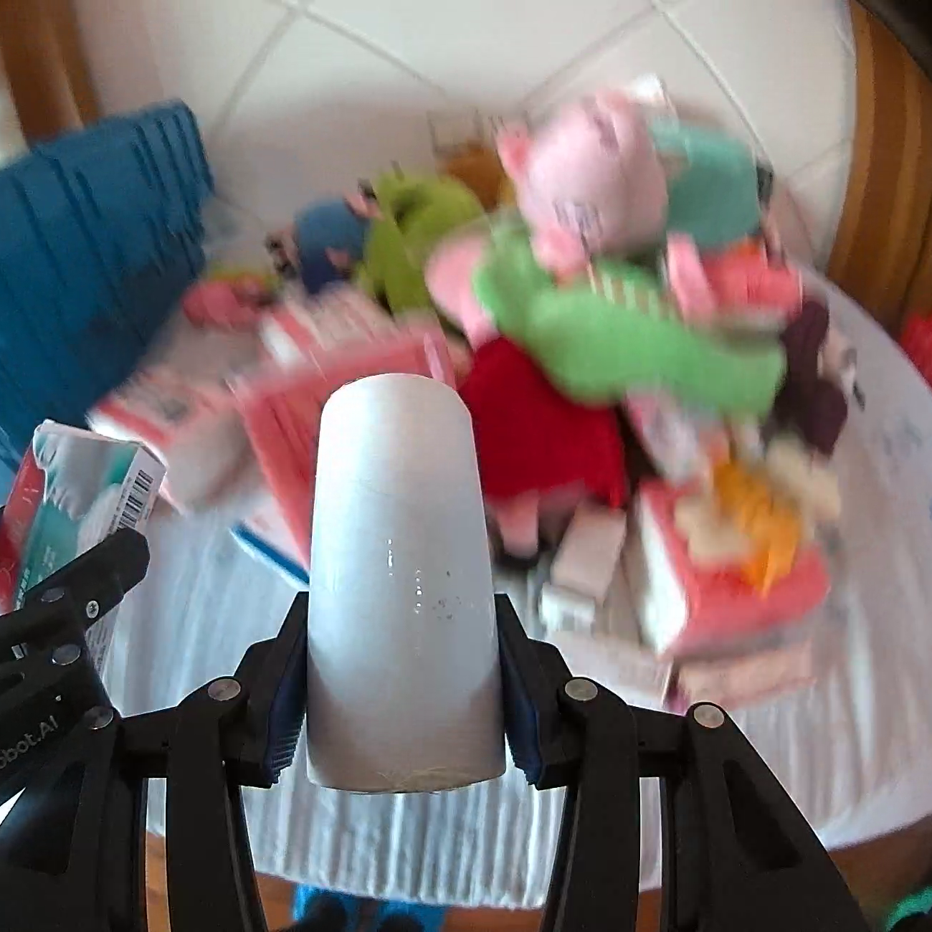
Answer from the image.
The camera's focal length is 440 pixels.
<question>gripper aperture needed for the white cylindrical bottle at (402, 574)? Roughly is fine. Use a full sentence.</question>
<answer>From the image, the width of the white cylindrical bottle at (402, 574) is estimated at 4 centimeters.</answer>
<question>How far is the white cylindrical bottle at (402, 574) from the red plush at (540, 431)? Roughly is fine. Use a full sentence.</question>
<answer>The actual distance between the white cylindrical bottle at (402, 574) and the red plush at (540, 431) is close to 14 centimeters.</answer>
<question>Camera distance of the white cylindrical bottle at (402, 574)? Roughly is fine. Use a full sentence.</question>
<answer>Relative to the camera, the white cylindrical bottle at (402, 574) sits at a depth of 9 centimeters.</answer>
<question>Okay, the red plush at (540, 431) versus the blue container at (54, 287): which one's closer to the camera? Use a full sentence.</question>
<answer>Depth-wise, of the red plush at (540, 431) and the blue container at (54, 287), the nearer is the red plush.</answer>
